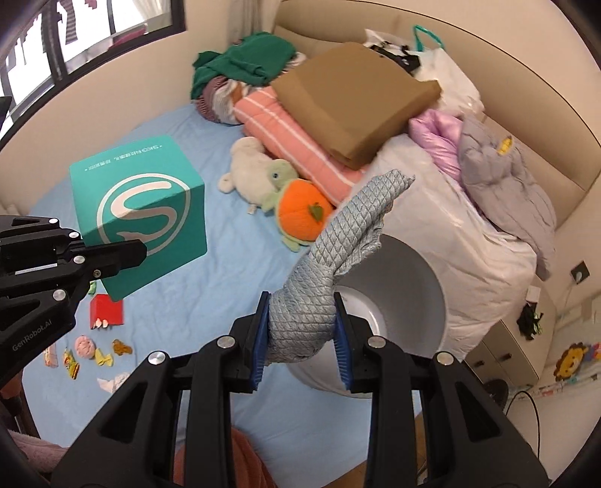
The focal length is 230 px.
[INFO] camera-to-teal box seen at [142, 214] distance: 11cm
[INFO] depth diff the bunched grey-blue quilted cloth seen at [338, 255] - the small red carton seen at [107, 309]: -33cm
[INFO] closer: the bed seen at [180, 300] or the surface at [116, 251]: the surface at [116, 251]
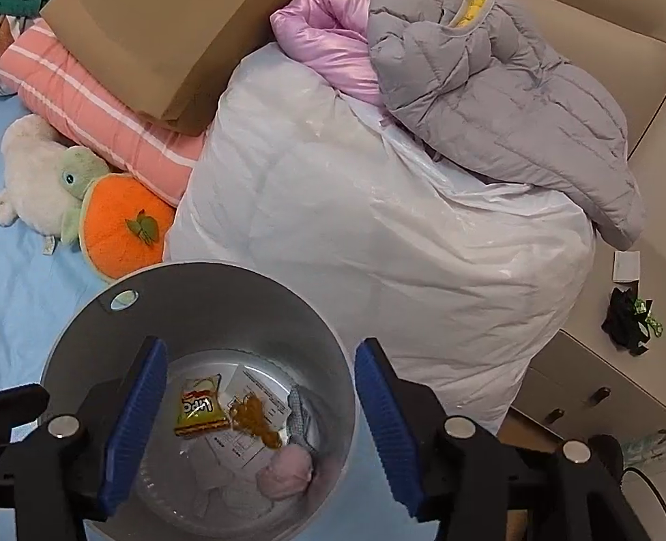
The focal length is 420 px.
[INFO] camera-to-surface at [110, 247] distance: 50cm
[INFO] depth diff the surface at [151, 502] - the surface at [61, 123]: -13cm
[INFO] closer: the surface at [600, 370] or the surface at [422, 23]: the surface at [422, 23]
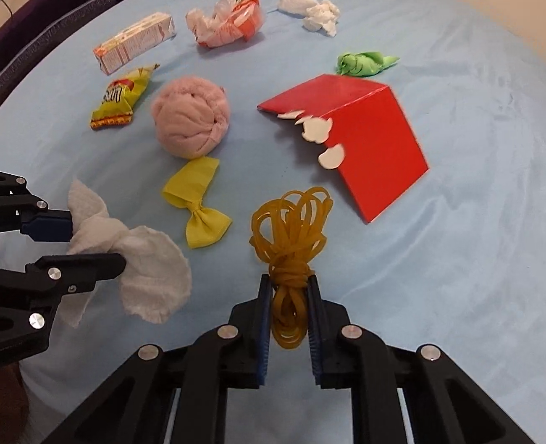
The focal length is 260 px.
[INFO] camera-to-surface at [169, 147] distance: 18cm
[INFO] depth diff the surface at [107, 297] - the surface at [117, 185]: -3cm
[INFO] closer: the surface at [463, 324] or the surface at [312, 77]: the surface at [463, 324]
